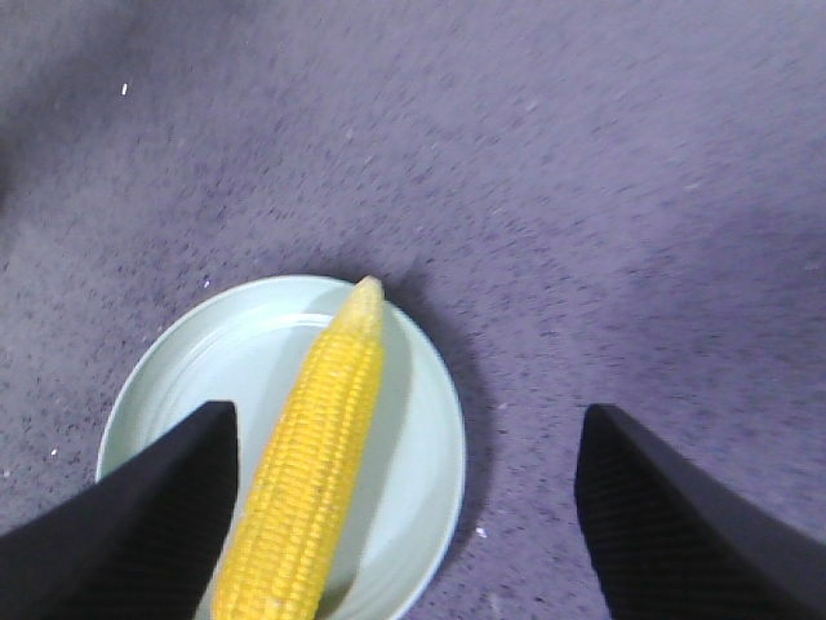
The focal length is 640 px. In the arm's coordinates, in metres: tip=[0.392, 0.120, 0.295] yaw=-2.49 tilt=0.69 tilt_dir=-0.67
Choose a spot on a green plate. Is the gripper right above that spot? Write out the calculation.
Green plate: at (236, 349)
Going straight down, the gripper lands at: (490, 472)
Offset right in the picture ≈ -0.142 m
Offset up in the picture ≈ 0.066 m
Picture right, in the arm's axes = (cos(yaw), sin(yaw)) = (cos(-2.49), sin(-2.49)) = (-0.795, -0.606)
Picture up, in the arm's axes = (-sin(yaw), cos(yaw)) = (0.606, -0.795)
Move = offset right * picture right + offset up * picture up = -0.142 * (-0.795, -0.606) + 0.066 * (0.606, -0.795) = (0.153, 0.034) m
Goal = tip + move = (0.392, 0.120) + (0.153, 0.034) = (0.545, 0.154) m
Length of the move = sqrt(0.153^2 + 0.034^2) = 0.157 m
Lined up (within 0.02 m)? 0.157 >= 0.02, so no
